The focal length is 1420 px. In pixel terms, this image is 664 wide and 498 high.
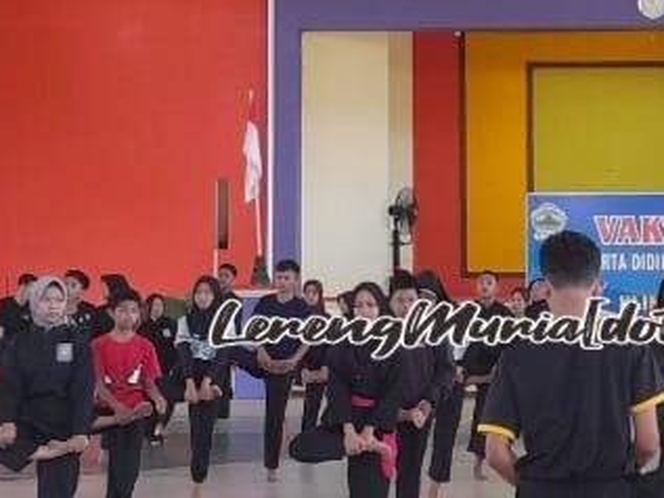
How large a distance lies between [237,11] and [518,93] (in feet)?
17.2

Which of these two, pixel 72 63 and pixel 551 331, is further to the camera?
pixel 72 63

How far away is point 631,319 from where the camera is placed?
3.91m

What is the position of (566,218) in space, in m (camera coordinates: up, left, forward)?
(0.40, -3.02, 18.08)

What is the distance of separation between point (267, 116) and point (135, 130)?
6.11 feet

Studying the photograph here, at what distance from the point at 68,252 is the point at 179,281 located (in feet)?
5.28

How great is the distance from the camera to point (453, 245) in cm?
2273

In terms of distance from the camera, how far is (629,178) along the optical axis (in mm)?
22586

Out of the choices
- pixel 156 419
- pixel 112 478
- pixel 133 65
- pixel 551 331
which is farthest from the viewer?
pixel 133 65

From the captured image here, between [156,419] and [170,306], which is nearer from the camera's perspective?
[156,419]

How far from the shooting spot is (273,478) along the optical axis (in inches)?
450

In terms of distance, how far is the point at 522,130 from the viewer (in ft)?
74.8

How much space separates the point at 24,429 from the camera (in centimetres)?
726

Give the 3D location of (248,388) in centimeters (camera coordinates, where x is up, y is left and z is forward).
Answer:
(-189, 111, 1943)

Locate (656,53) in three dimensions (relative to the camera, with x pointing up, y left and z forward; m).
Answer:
(3.15, -5.20, 22.41)

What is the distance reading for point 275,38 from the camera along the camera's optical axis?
19.8 meters

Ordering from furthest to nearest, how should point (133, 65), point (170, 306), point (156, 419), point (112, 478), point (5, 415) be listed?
1. point (133, 65)
2. point (170, 306)
3. point (156, 419)
4. point (112, 478)
5. point (5, 415)

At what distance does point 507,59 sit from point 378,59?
8.96 ft

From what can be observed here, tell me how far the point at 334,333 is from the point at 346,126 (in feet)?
45.2

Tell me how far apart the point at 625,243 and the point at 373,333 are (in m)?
11.3

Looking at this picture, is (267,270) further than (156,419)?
Yes

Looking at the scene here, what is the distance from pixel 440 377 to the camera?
7637mm

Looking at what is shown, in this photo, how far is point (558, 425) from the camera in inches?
144
